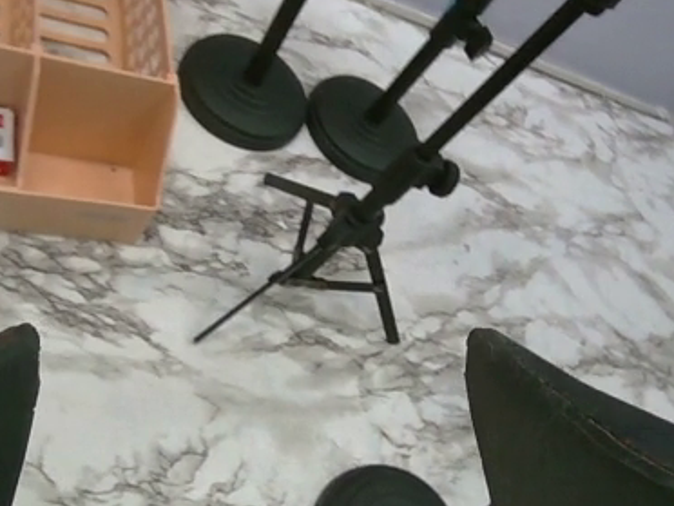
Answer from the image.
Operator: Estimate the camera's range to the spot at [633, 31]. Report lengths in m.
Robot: 0.893 meters
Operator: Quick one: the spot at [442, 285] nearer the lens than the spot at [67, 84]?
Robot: No
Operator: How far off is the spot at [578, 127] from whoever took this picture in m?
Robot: 0.857 meters
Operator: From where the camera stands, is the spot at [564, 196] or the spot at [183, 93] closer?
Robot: The spot at [183, 93]
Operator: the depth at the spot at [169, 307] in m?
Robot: 0.448 meters
